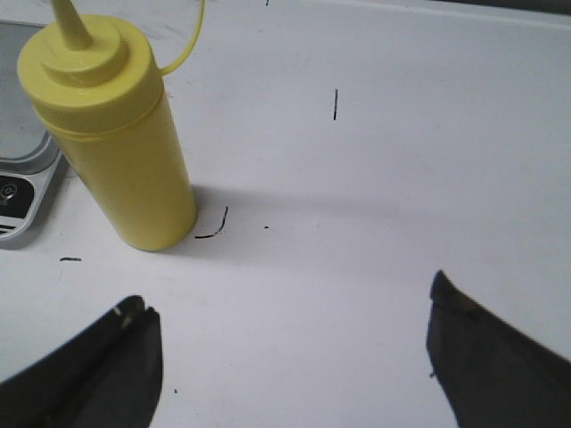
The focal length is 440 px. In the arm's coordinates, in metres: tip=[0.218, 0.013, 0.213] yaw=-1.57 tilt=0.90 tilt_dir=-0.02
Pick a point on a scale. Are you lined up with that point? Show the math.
Scale: pixel (30, 155)
Going straight down, the gripper lands at: (286, 412)
Error right in the image ≈ -0.189 m
Error up in the image ≈ 0.171 m
Image right, in the arm's axes = (cos(yaw), sin(yaw)) = (cos(-1.57), sin(-1.57)) = (0.001, -1.000)
Image up, in the arm's axes = (-sin(yaw), cos(yaw)) = (1.000, 0.001)
Move = error right × image right + error up × image up = -0.189 × (0.001, -1.000) + 0.171 × (1.000, 0.001) = (0.171, 0.189) m
Target = tip + move = (0.218, 0.013) + (0.171, 0.189) = (0.389, 0.202) m
Distance to move = √(0.171² + 0.189²) = 0.255 m
Lined up (within 0.02 m)? 0.255 ≥ 0.02, so no
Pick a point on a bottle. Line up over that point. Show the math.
Bottle: pixel (90, 73)
Going straight down, the gripper lands at: (286, 412)
Error right in the image ≈ -0.086 m
Error up in the image ≈ 0.118 m
Image right, in the arm's axes = (cos(yaw), sin(yaw)) = (cos(-1.57), sin(-1.57)) = (0.001, -1.000)
Image up, in the arm's axes = (-sin(yaw), cos(yaw)) = (1.000, 0.001)
Move = error right × image right + error up × image up = -0.086 × (0.001, -1.000) + 0.118 × (1.000, 0.001) = (0.118, 0.086) m
Target = tip + move = (0.218, 0.013) + (0.118, 0.086) = (0.336, 0.099) m
Distance to move = √(0.118² + 0.086²) = 0.146 m
Lined up already (within 0.02 m)? 0.146 ≥ 0.02, so no
